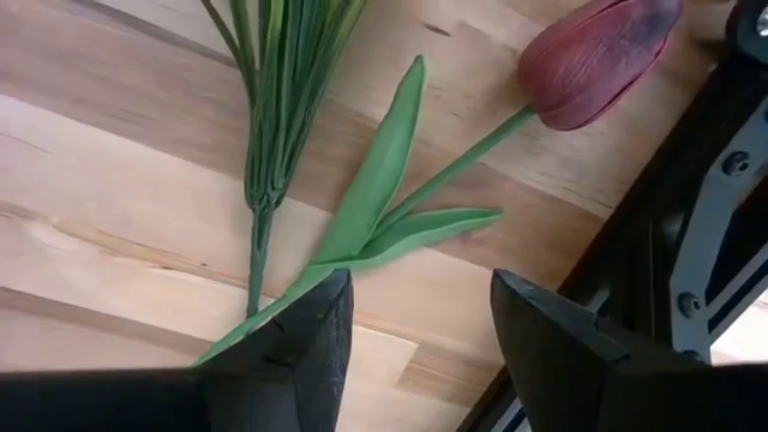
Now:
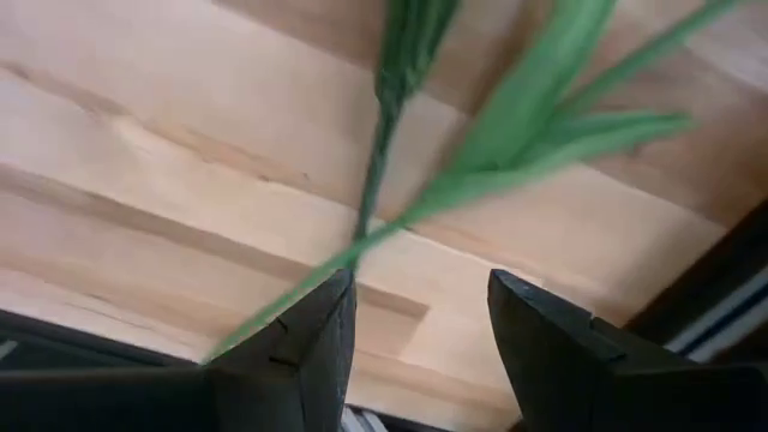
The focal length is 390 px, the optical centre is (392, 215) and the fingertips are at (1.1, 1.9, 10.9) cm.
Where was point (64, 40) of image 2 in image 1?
out of view
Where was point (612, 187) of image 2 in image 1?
[456, 264]
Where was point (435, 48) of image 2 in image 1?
[289, 172]
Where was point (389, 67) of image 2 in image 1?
[254, 188]
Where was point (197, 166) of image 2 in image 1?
[106, 259]
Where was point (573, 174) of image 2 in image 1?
[421, 256]
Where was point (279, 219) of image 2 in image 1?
[180, 301]
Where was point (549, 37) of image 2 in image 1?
[371, 166]
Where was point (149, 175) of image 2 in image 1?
[60, 268]
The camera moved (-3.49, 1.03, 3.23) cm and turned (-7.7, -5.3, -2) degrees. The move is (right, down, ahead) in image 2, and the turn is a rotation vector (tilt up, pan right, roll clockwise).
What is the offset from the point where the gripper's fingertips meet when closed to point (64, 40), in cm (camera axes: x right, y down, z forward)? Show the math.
Same point in image 1: out of view, so can't triangulate
Estimated depth ~ 12.1 cm
Right of the camera = (x - centre x) * depth / focal length = (64 - 392) * 12.1 / 390 = -10.2 cm
Down from the camera = (y - centre y) * depth / focal length = (40 - 215) * 12.1 / 390 = -5.4 cm
From the fingertips = (right, down, depth) - fingertips = (-10.2, -5.4, 12.1) - (1.1, 1.9, 10.9) = (-11.3, -7.3, 1.2) cm
Is that point where the fingertips would close? no
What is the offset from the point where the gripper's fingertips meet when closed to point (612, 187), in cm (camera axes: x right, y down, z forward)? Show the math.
Same point in image 1: (456, 264)
Lens distortion: small
With the camera's turn undone = (456, 264) rotated by (7.7, 5.3, 2) degrees = (492, 215)
Shift in x = 492 - 612 = -120 px
Pixels from centre = 492 - 392 = 100 px
Depth = (focal length * move right - pixels from centre * move ahead) / shift = (390 * (-3.49) - 100 * 3.23) / (-120) = (-1361.1 - 323) / (-120) = -1684.1 / (-120) = 14.0 cm
Right of the camera = (x - centre x) * depth / focal length = (612 - 392) * 14.0 / 390 = 7.9 cm
Down from the camera = (y - centre y) * depth / focal length = (187 - 215) * 14.0 / 390 = -1.0 cm
From the fingertips = (right, down, depth) - fingertips = (7.9, -1.0, 14.0) - (1.1, 1.9, 10.9) = (6.8, -2.9, 3.1) cm
Is that point where the fingertips would close? no
